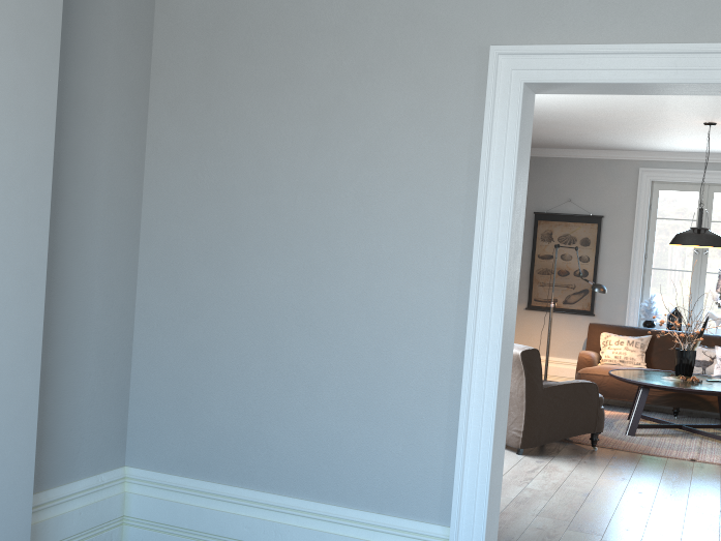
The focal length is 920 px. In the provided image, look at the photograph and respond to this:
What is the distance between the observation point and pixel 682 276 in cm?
1009

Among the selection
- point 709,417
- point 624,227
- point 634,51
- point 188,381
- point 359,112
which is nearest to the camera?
point 634,51

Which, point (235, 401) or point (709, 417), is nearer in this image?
point (235, 401)

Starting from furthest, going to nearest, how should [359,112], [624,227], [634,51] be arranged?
[624,227], [359,112], [634,51]

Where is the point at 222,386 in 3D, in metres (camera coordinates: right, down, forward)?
(-0.59, 0.50, 3.91)

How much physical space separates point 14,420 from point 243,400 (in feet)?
3.50

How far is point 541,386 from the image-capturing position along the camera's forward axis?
22.0ft

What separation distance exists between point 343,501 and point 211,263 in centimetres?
115

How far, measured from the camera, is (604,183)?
10.4 m

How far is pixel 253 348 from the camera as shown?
386cm

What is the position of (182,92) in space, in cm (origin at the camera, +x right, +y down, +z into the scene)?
(-77, -77, 400)

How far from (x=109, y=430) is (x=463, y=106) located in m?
2.04

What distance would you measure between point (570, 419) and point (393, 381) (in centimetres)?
357

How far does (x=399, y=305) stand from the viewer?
3.62 meters

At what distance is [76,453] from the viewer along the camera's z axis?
3.77 meters

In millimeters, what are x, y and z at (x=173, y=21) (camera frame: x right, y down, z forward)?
(-814, -1083, 4020)

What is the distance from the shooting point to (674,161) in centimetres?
1010

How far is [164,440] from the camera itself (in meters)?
4.02

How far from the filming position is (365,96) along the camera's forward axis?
369cm

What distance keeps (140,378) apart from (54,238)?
2.68 feet

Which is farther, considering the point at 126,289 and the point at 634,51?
the point at 126,289

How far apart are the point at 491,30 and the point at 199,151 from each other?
1.34m

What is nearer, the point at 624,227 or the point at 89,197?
the point at 89,197
